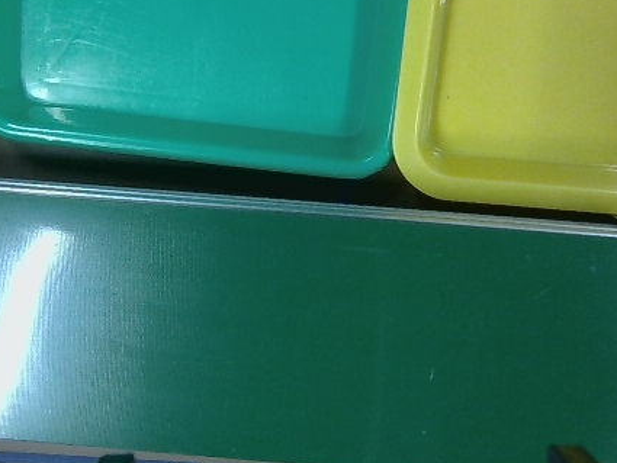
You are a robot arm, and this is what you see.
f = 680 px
- direct distance the green tray near column 185, row 5–the surface at column 537, row 102: 216 millimetres
- direct distance the surface at column 273, row 446–the surface at column 15, row 212: 193 millimetres
- direct distance the surface at column 431, row 10–the surface at column 463, row 227: 119 millimetres
- direct distance the surface at column 129, row 92–the surface at column 243, row 411: 200 millimetres
- distance from camera to the surface at column 243, row 411: 382 millimetres
- the green tray near column 185, row 5 z-depth: 391 millimetres
- sensor-to-surface at column 463, row 227 distance: 355 millimetres
- distance from camera to the surface at column 15, row 212: 353 millimetres
